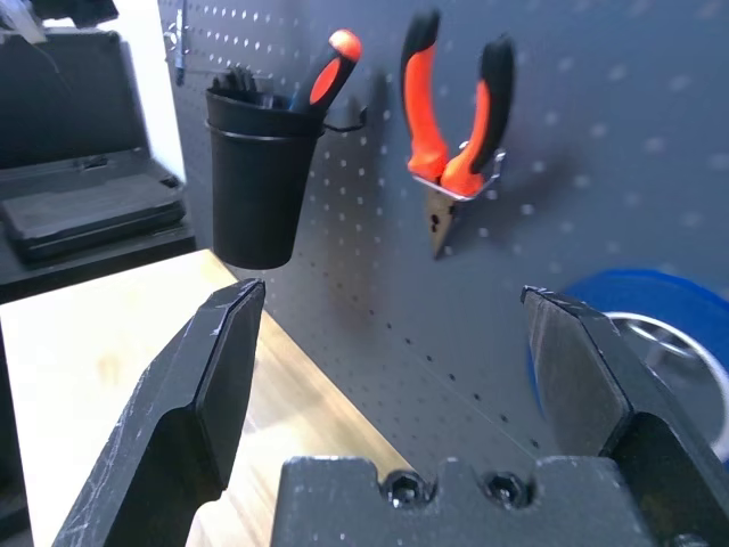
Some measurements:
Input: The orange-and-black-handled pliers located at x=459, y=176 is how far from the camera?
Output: about 23.5 cm
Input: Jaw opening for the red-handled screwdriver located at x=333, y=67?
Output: about 2.3 cm
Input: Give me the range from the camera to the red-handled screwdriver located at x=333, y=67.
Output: about 28.8 cm
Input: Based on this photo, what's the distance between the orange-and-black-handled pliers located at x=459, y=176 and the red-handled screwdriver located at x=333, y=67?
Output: about 11.8 cm
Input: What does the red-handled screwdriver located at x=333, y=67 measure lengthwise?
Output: about 5.8 cm
